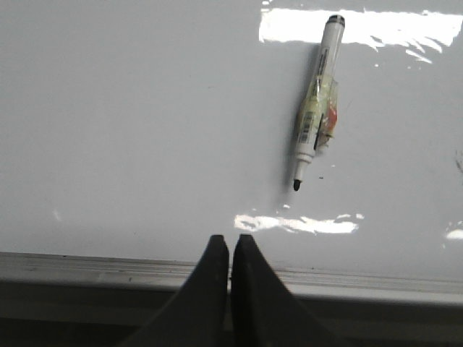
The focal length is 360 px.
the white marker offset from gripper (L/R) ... right 6 centimeters
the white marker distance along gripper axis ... 16 centimeters
